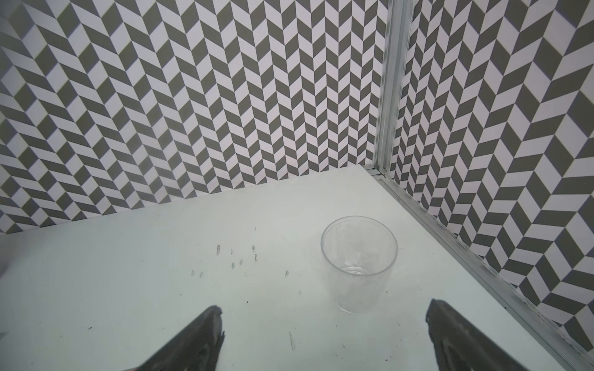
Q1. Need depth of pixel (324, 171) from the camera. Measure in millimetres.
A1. about 508 millimetres

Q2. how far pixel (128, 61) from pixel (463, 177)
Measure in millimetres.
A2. about 565 millimetres

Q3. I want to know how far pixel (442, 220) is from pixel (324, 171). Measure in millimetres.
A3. about 264 millimetres

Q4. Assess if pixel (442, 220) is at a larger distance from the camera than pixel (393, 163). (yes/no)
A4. no

